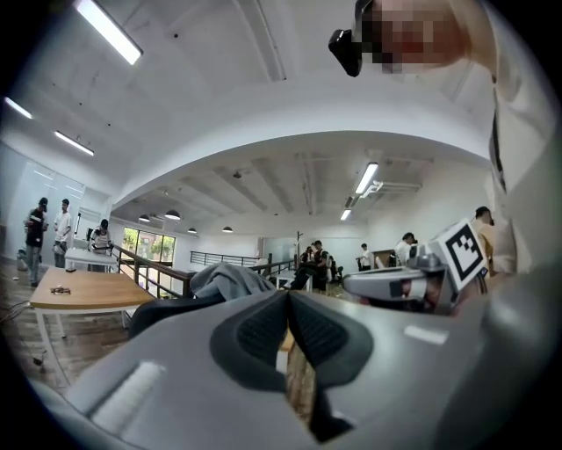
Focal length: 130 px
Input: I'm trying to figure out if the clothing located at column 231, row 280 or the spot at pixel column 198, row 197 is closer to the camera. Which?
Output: The clothing located at column 231, row 280
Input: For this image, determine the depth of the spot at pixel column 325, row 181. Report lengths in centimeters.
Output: 379.9 cm
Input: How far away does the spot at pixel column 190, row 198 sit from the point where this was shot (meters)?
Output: 4.842 m
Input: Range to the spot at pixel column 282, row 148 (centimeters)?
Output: 107.7 cm
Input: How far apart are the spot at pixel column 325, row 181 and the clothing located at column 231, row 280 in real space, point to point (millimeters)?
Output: 4048 mm
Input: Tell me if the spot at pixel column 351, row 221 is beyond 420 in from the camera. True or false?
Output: False
